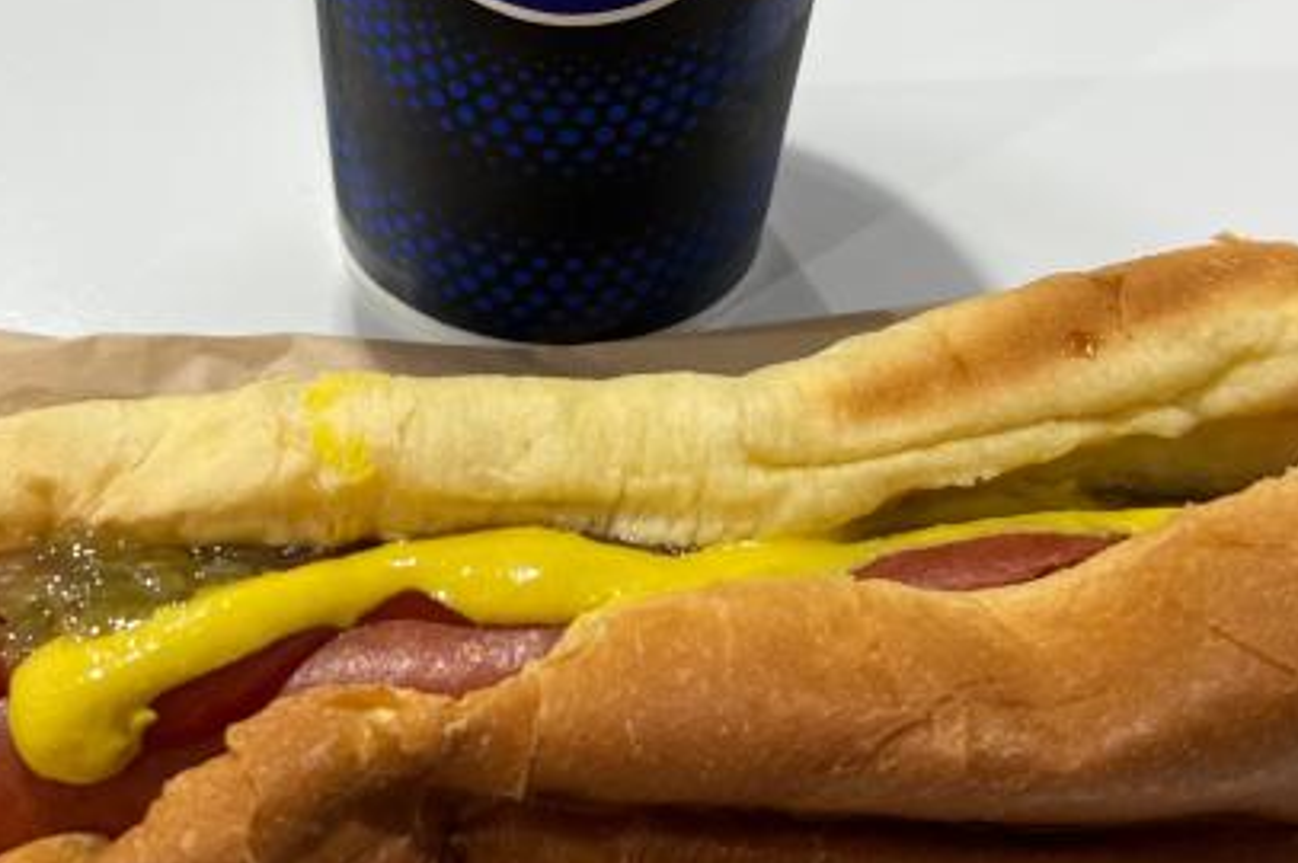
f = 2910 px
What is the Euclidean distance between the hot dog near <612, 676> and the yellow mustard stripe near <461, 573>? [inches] 0.8 inches
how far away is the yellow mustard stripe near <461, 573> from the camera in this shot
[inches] It's about 11.4 inches away.
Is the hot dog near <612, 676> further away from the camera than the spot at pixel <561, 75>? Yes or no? no
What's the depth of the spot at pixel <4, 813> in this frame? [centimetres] The spot at pixel <4, 813> sits about 27.8 centimetres away.
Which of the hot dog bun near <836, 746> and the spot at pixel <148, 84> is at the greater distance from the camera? The spot at pixel <148, 84>, it's more distant.
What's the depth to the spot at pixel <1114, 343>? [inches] Approximately 11.8 inches.
